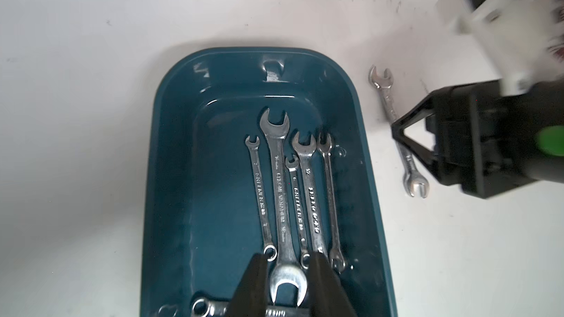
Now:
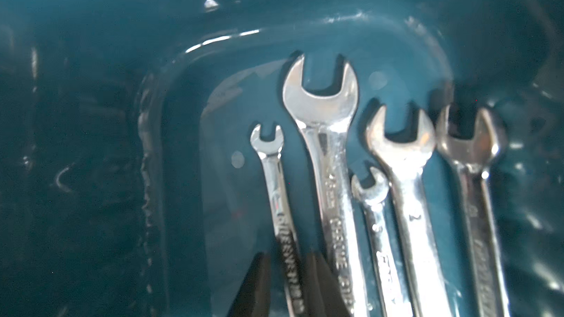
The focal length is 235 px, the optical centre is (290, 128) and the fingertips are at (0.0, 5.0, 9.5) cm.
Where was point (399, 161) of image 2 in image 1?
[303, 152]
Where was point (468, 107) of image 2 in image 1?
[325, 133]
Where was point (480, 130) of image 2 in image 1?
[327, 141]
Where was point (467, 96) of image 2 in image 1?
[325, 130]
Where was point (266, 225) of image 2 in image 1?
[250, 177]
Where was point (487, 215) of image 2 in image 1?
[330, 170]
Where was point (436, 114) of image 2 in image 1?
[317, 136]
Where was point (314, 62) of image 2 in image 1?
[272, 111]
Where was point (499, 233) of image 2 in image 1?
[332, 176]
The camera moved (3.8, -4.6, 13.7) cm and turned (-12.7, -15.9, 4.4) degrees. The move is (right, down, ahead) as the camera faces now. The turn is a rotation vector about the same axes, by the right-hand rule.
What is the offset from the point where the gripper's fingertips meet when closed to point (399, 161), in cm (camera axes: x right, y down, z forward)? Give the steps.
In image 1: (303, 152)
Lens distortion: small
With the camera's turn undone = (303, 152) rotated by (12.7, 15.9, -4.4) degrees = (371, 95)
Disparity in y = 95 - 161 = -66 px
Pixels from centre = 95 - 128 = -33 px
Depth = (focal length * move down - pixels from centre * move ahead) / disparity = (235 * (-4.6) - (-33) * 13.7) / (-66) = (-1081 - (-452.1)) / (-66) = -628.9 / (-66) = 9.5 cm
Right of the camera = (x - centre x) * depth / focal length = (399 - 290) * 9.5 / 235 = 4.4 cm
Down from the camera = (y - centre y) * depth / focal length = (161 - 128) * 9.5 / 235 = 1.3 cm
Offset = (right, down, depth) - fingertips = (4.4, 1.3, 9.5) - (0.0, 5.0, 9.5) = (4.4, -3.7, 0.0) cm
Between the fingers? no
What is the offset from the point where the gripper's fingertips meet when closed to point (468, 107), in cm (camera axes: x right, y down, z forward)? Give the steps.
In image 1: (325, 133)
Lens distortion: small
With the camera's turn undone = (325, 133) rotated by (12.7, 15.9, -4.4) degrees = (397, 72)
Disparity in x = 397 - 468 = -71 px
Pixels from centre = 397 - 290 = 107 px
Depth = (focal length * move right - pixels from centre * move ahead) / disparity = (235 * 3.8 - 107 * 13.7) / (-71) = (893 - 1465.9) / (-71) = -572.9 / (-71) = 8.1 cm
Right of the camera = (x - centre x) * depth / focal length = (468 - 290) * 8.1 / 235 = 6.1 cm
Down from the camera = (y - centre y) * depth / focal length = (107 - 128) * 8.1 / 235 = -0.7 cm
Offset = (right, down, depth) - fingertips = (6.1, -0.7, 8.1) - (0.0, 5.0, 9.5) = (6.1, -5.7, -1.4) cm
Between the fingers? no
